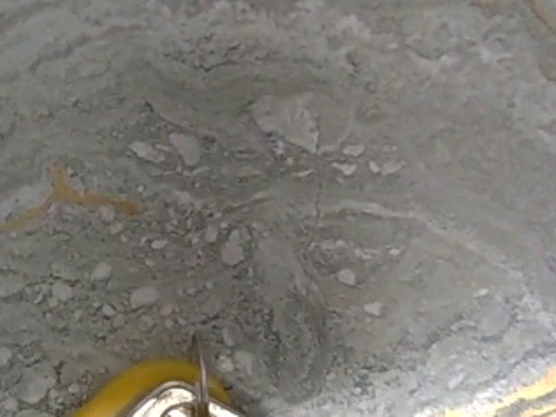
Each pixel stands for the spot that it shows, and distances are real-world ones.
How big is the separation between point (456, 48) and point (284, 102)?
0.027 m

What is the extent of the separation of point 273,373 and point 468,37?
0.196 ft

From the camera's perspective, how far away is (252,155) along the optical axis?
0.340ft

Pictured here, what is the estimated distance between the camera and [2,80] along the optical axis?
0.321 feet

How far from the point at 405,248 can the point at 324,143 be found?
0.021 metres

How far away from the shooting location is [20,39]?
0.318ft

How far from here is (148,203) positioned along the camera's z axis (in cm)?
10.3

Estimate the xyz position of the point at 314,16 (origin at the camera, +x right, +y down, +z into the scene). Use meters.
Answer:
(0.005, -0.028, 0.100)

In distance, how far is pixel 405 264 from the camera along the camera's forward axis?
0.109 m

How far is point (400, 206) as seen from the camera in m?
0.107

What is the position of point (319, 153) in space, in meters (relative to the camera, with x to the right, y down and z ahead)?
(0.006, -0.008, 0.104)

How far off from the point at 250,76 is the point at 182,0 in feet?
0.048

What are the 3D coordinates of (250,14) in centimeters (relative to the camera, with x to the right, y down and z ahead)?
(-0.4, -2.8, 9.9)

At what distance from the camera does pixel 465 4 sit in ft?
0.334

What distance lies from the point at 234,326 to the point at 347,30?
4.8 cm

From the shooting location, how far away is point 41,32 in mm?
97

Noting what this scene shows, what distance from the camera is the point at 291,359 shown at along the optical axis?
0.111 meters

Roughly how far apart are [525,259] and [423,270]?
1.6 centimetres
